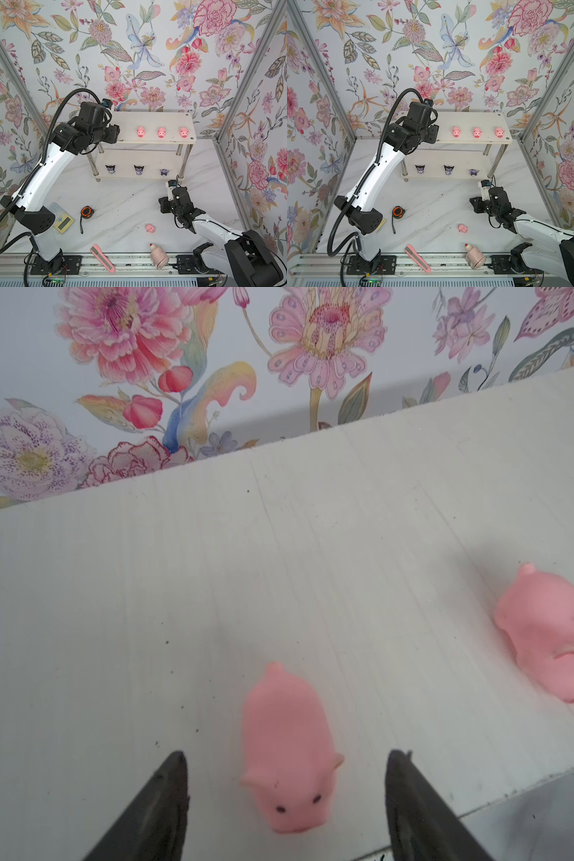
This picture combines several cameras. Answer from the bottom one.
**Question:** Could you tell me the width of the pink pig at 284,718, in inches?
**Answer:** 1.2 inches

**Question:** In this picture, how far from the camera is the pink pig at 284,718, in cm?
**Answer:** 11.1 centimeters

